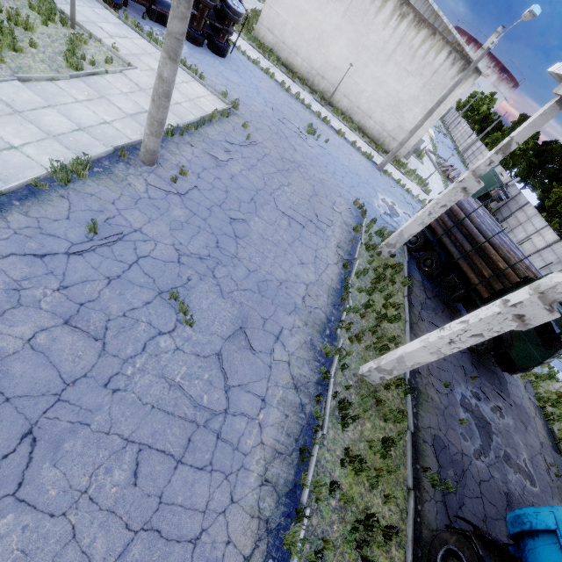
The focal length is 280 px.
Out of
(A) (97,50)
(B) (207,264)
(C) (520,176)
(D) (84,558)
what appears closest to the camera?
(D) (84,558)

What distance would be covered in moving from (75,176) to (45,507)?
6935mm

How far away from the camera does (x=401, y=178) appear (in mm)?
23781

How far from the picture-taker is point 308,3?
69.5 feet

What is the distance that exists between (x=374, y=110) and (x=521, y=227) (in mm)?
22070

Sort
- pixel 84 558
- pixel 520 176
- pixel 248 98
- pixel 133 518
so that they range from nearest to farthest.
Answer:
pixel 84 558 → pixel 133 518 → pixel 248 98 → pixel 520 176

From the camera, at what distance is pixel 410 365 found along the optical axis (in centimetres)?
769

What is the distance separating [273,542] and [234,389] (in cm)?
280

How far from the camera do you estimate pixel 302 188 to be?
44.4 ft

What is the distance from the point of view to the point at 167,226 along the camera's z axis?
8000mm

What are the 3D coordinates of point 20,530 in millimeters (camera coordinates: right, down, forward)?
(-3533, 3390, 3812)

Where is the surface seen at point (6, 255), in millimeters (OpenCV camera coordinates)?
(-5405, -510, 5535)

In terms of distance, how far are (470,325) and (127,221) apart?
343 inches

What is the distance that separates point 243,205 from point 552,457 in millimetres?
16341

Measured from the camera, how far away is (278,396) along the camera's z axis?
6.87 meters

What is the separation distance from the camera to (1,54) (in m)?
8.07

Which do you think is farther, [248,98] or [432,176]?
[432,176]

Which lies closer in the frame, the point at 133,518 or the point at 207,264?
the point at 133,518

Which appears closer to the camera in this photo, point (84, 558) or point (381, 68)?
point (84, 558)

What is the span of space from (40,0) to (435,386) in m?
20.7

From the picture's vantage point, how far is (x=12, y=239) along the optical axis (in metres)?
5.75

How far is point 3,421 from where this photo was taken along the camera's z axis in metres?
4.28

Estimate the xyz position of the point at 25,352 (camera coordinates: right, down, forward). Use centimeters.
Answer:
(-443, 124, 486)
